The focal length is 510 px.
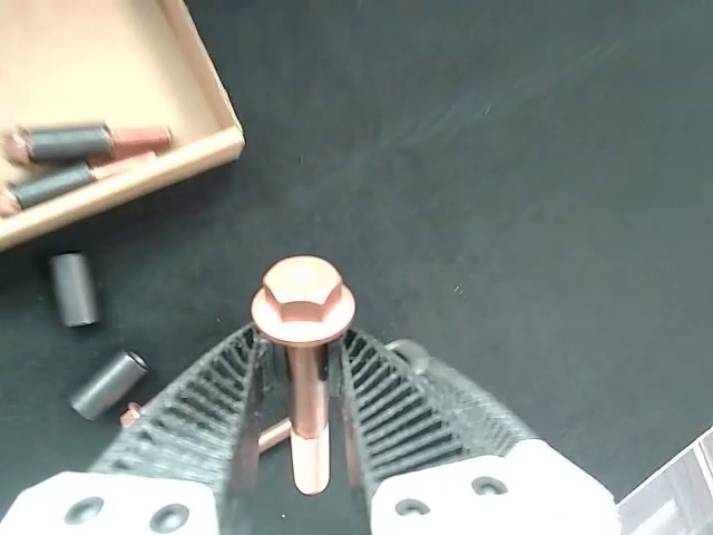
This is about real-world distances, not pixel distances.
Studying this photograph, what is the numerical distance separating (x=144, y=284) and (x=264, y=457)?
11.5cm

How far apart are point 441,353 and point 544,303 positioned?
8.1cm

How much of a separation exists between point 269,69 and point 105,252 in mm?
135

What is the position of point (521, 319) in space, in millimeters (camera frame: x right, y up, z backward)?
(114, -40, -332)

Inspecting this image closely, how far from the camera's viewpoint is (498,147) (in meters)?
0.334

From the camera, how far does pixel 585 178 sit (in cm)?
35.2

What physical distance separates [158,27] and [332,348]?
0.221 metres

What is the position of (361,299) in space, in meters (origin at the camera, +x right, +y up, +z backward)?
(0.008, -0.024, -0.301)

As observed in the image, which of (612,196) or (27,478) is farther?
(612,196)

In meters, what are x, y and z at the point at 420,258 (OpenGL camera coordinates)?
(0.045, 0.000, -0.313)

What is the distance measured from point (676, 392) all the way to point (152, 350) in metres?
0.360

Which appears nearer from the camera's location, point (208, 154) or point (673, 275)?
point (208, 154)

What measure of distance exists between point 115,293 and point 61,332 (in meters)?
0.031

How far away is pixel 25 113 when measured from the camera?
24.5 cm

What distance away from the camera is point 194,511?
0.236 ft

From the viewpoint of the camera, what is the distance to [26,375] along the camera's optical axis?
0.249m

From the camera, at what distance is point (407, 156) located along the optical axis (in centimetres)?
31.4

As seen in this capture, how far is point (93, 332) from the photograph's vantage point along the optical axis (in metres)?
0.259

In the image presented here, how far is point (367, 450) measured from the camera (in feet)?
0.296

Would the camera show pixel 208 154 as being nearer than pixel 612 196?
Yes

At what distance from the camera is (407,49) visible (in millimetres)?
317
